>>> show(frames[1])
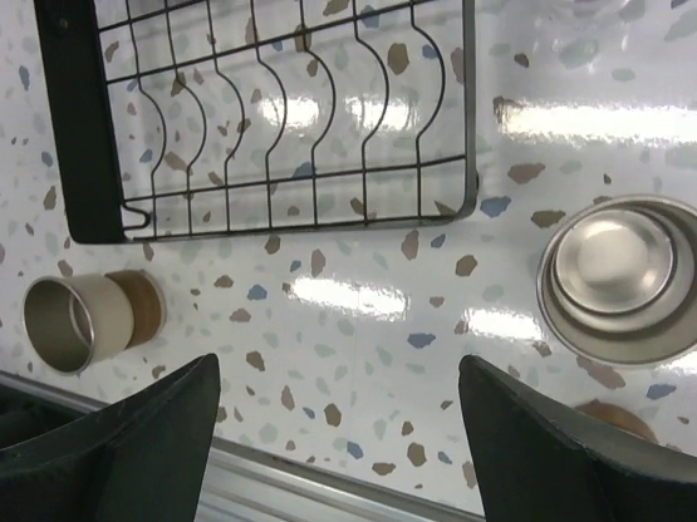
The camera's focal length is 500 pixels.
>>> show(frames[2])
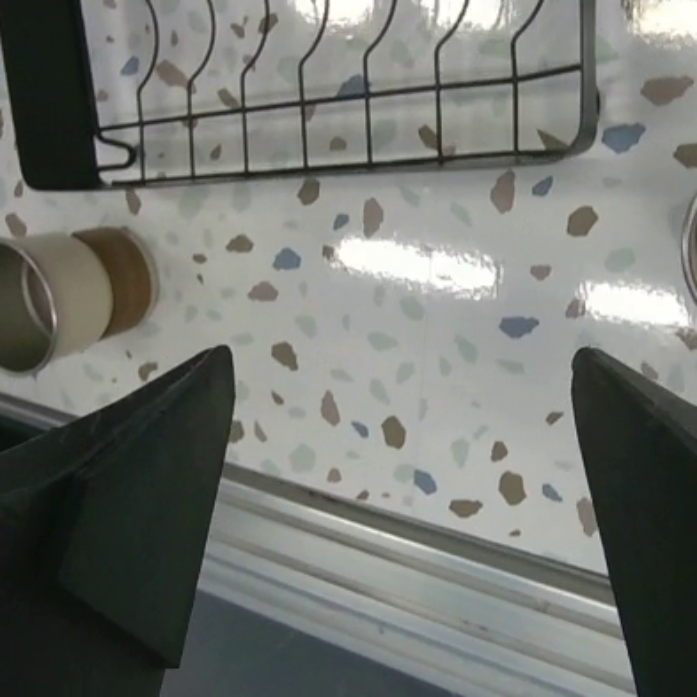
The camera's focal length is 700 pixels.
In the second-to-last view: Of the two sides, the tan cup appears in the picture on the left.
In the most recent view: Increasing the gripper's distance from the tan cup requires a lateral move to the right.
